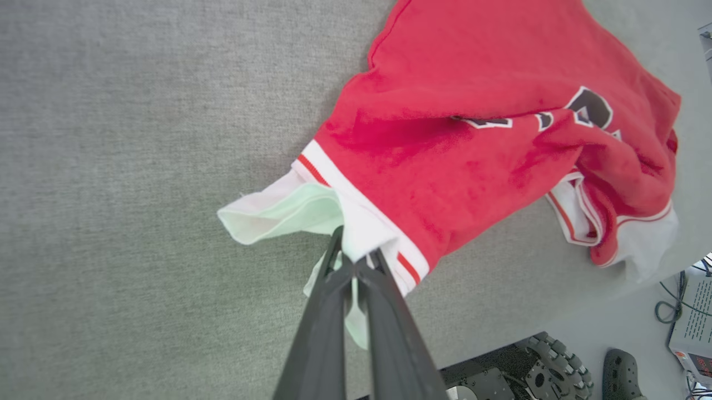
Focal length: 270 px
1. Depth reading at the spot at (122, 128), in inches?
around 5.2in
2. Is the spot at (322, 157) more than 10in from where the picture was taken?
no
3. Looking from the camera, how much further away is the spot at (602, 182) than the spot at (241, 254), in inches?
around 2.7in
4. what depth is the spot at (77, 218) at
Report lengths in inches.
around 4.9in
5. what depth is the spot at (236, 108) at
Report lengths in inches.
around 5.9in
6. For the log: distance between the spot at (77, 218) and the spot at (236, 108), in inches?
around 3.7in
